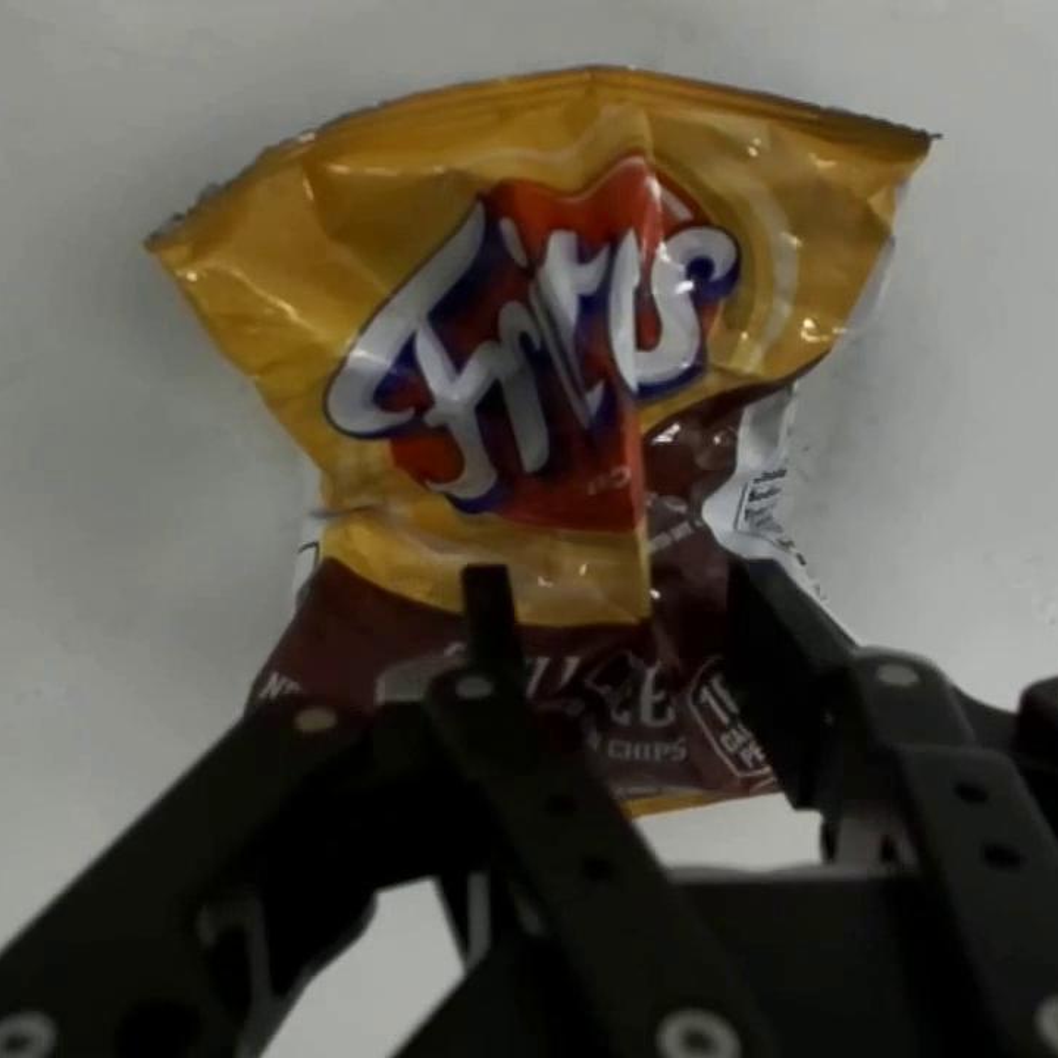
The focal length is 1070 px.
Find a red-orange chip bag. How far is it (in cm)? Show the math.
Pixel: (528, 276)
Endpoints: (425, 655), (569, 70)
Span in the image = √((569 − 425)² + (655 − 70)²) = 602 px
Real span ≈ 9.2 cm
Depth = focal length × real span / span in the image = 1070 × 9.2 / 602 = 16.4 cm
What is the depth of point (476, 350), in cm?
17.0
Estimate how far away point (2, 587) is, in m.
0.180
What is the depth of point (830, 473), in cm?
20.5
